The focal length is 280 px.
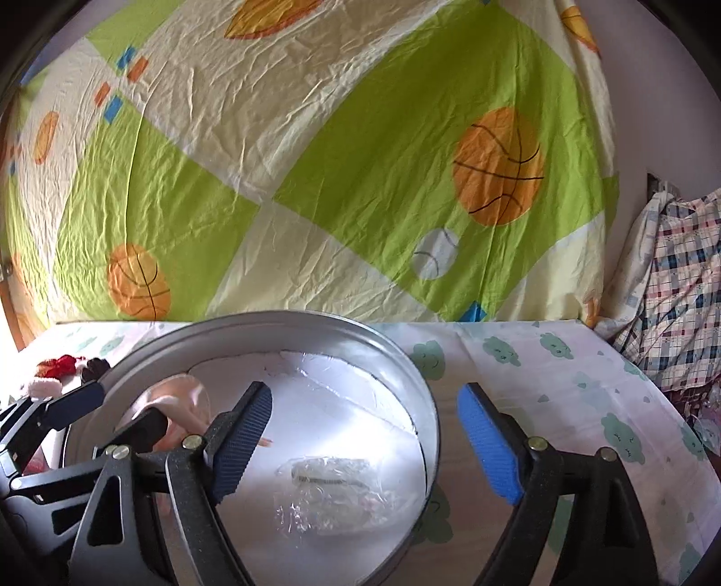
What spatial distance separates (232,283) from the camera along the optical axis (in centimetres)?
35.9

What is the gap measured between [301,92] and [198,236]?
222 millimetres

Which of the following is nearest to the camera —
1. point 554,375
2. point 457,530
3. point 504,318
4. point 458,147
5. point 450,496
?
point 457,530

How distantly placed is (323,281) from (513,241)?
0.869ft

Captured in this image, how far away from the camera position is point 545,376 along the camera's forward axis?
255 millimetres

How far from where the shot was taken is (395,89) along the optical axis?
24.4cm

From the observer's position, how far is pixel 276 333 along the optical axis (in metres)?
0.28

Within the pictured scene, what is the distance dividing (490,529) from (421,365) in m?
0.19

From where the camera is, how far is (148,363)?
20.5 cm

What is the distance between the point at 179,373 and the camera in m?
0.24

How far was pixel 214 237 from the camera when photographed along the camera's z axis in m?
0.31

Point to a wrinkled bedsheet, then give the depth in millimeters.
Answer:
[315,180], 298 millimeters

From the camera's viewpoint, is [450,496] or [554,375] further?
[554,375]

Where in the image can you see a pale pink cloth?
(186, 400)

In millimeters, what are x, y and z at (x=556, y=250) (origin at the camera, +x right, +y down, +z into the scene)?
(278, -86, 323)

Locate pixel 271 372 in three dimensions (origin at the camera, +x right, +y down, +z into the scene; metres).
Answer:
(-0.097, 0.064, 0.273)

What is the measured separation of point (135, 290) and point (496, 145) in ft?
1.85

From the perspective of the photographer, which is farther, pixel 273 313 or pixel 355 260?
pixel 355 260

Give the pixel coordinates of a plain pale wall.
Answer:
(667, 113)

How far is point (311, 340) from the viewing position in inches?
10.85
